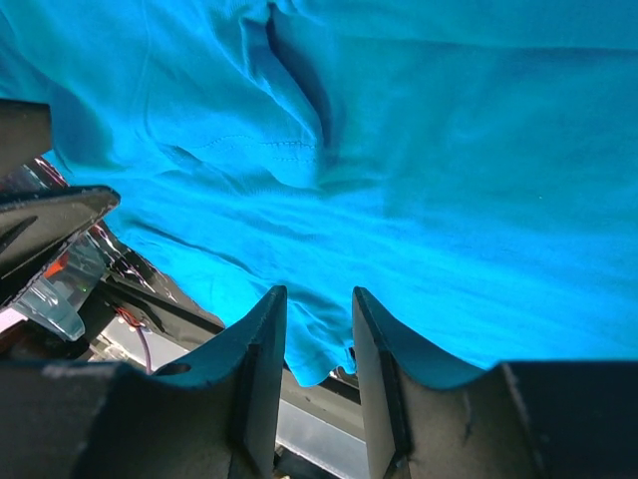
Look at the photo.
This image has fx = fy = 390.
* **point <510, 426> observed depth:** 3.3 cm
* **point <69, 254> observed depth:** 40.5 cm
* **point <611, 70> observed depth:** 8.8 cm
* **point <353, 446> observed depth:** 51.9 cm
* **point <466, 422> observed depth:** 4.2 cm
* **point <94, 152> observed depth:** 20.1 cm
